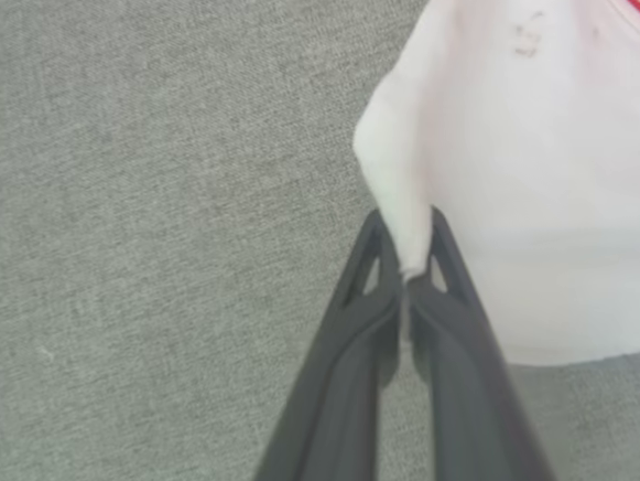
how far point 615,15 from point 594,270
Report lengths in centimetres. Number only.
7.4

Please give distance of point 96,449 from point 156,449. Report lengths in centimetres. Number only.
2.0

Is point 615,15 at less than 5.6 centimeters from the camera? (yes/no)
no

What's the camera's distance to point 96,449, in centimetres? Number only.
18.6

